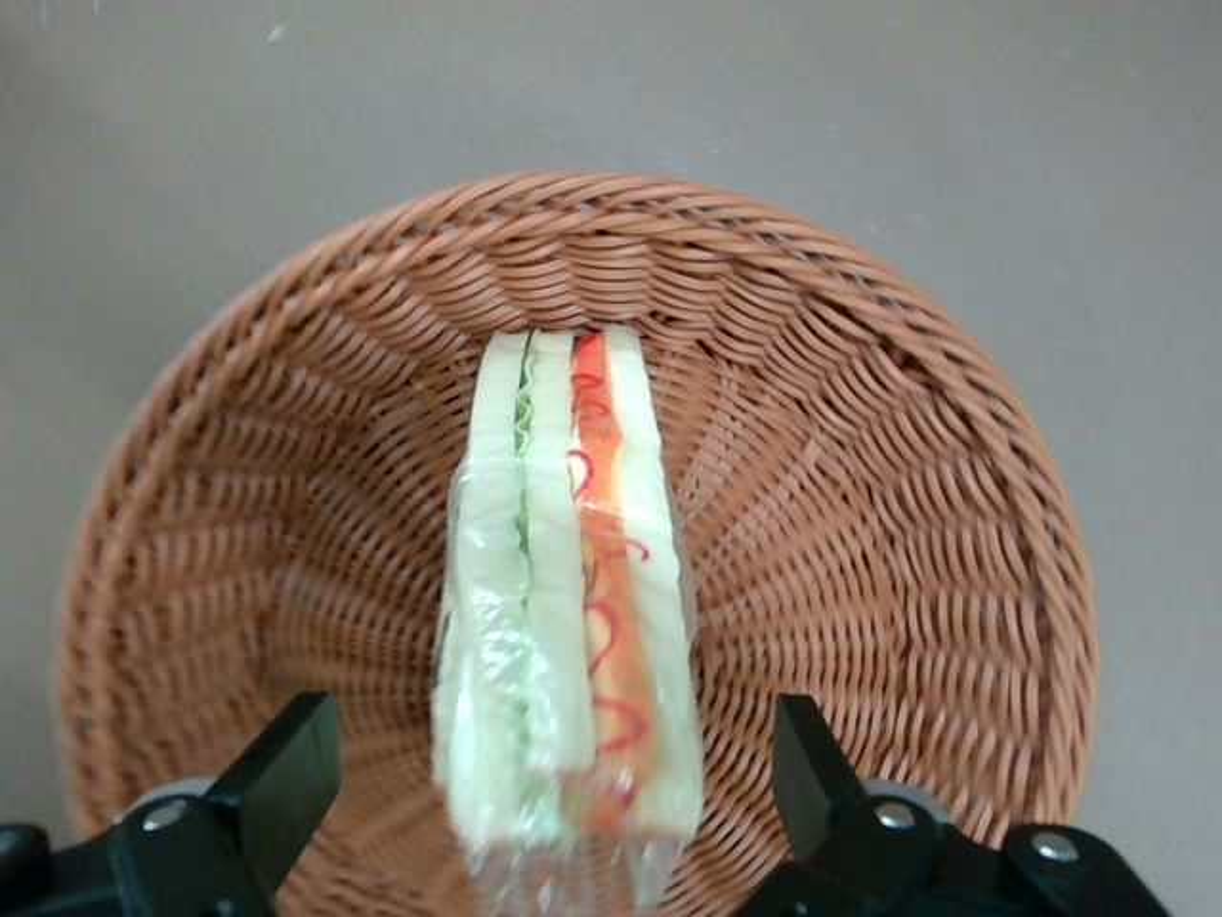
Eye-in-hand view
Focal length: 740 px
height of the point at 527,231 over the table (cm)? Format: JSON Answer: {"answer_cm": 5.5}
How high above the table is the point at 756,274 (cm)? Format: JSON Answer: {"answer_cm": 4.9}
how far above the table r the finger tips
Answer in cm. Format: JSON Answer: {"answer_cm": 9.8}
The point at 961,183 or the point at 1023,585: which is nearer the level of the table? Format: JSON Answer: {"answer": "point at 961,183"}
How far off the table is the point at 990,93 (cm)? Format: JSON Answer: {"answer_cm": 0.0}
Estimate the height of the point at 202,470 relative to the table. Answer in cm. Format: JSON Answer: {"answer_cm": 4.6}
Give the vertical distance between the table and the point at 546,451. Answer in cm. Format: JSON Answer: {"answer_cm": 7.0}
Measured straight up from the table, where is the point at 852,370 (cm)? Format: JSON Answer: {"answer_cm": 3.6}
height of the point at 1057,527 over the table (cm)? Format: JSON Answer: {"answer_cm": 5.3}
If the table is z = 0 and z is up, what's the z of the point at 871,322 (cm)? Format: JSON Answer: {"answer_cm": 5.4}
